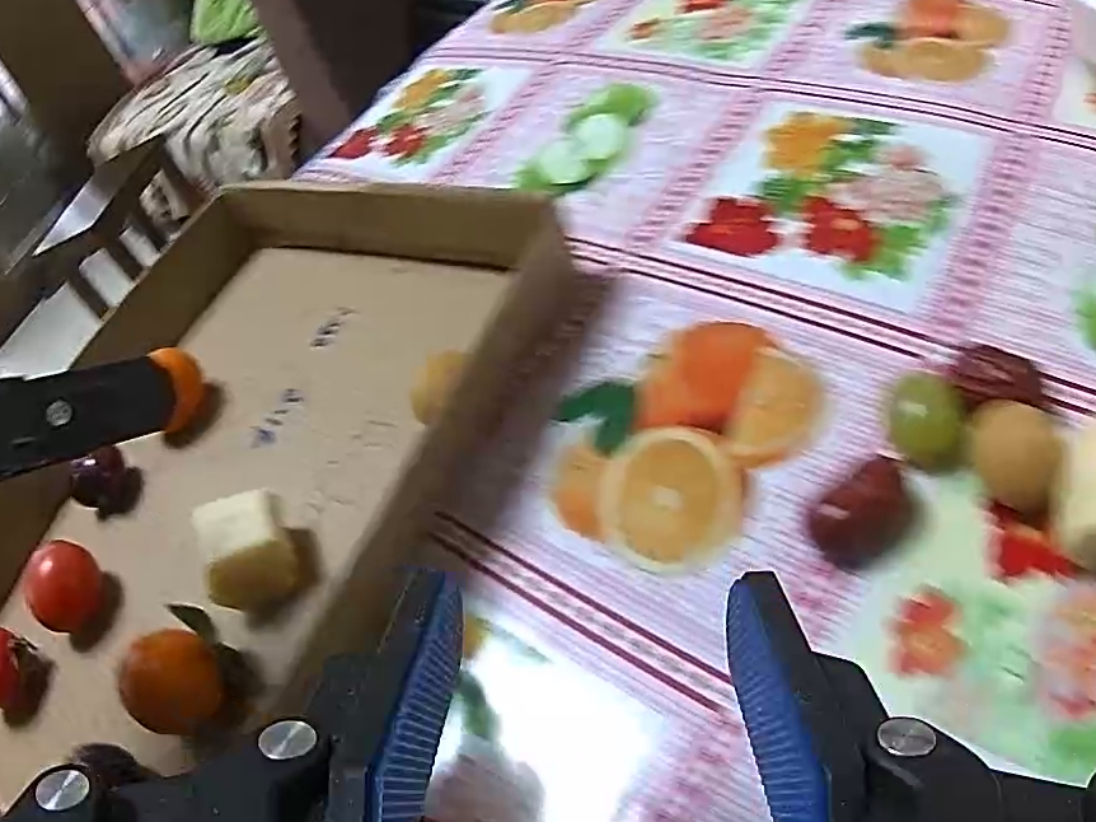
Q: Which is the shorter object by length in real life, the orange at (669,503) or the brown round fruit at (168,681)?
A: brown round fruit
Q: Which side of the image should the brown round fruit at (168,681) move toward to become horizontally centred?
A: right
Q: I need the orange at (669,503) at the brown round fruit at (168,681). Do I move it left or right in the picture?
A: left
